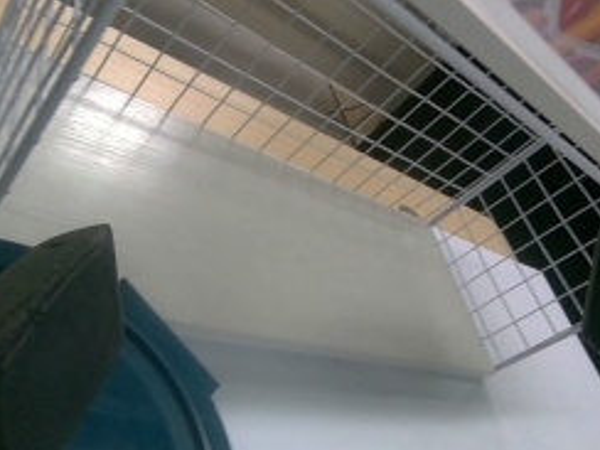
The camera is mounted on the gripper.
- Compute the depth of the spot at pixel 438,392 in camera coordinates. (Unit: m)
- approx. 0.391 m
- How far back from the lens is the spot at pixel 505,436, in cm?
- approx. 42.0 cm
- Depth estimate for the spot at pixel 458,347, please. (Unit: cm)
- approx. 42.1 cm
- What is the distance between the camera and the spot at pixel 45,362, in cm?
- approx. 6.8 cm
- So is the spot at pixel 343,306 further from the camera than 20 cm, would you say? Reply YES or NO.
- YES
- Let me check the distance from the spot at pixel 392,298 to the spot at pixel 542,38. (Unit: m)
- approx. 0.234 m
